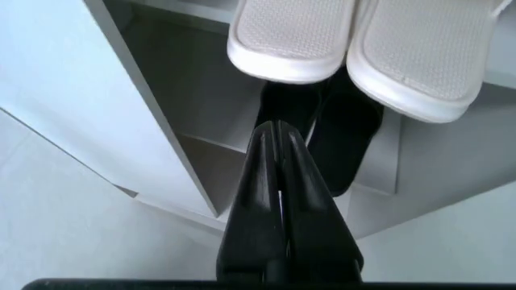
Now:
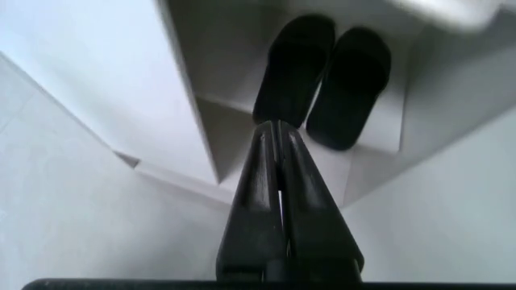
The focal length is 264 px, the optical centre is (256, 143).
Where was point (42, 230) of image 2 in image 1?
[37, 261]
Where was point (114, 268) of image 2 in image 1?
out of view
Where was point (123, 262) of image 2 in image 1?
out of view
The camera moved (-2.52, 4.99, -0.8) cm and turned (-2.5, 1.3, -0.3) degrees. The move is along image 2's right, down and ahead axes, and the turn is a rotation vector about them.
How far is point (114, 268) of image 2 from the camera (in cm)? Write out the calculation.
Same point in image 1: out of view, so can't triangulate
Estimated depth ≈ 70.3 cm
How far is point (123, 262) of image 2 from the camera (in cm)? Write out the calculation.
Same point in image 1: out of view, so can't triangulate
Estimated depth ≈ 70.9 cm
